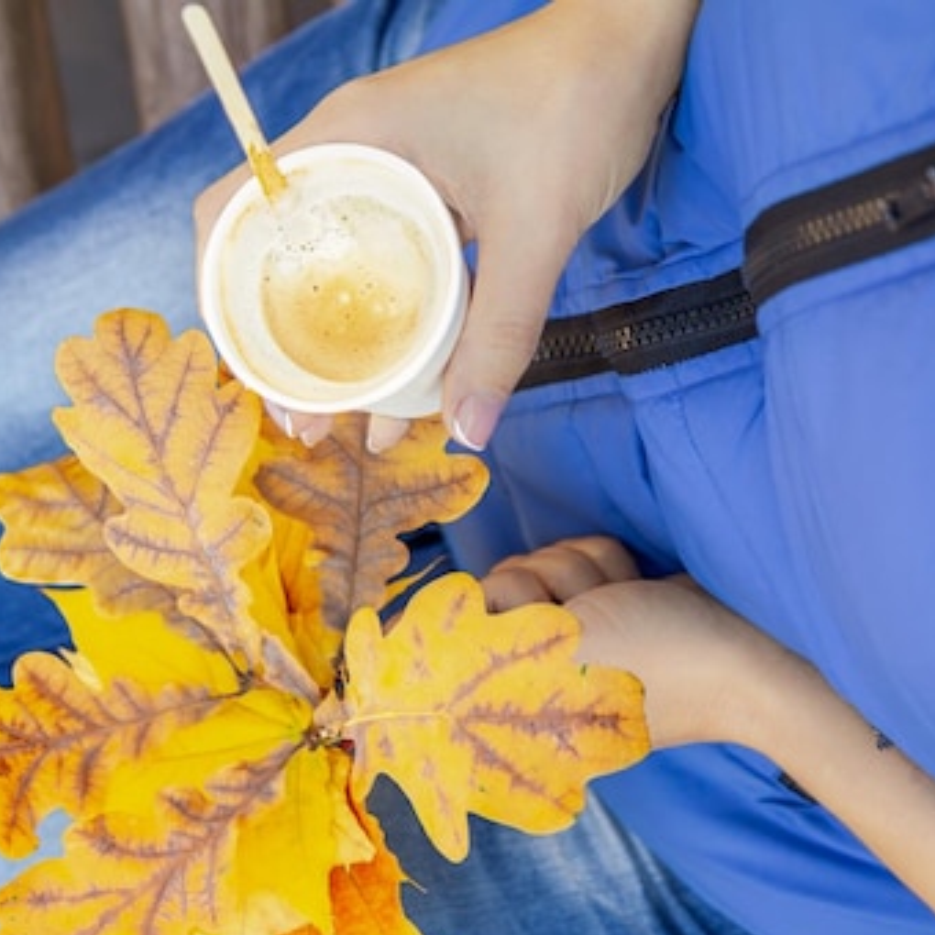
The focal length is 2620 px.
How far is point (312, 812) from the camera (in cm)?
77.0
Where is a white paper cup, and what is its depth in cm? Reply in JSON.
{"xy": [336, 284], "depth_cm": 76.1}
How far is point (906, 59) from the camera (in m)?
0.698
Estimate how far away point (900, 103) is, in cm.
70.0
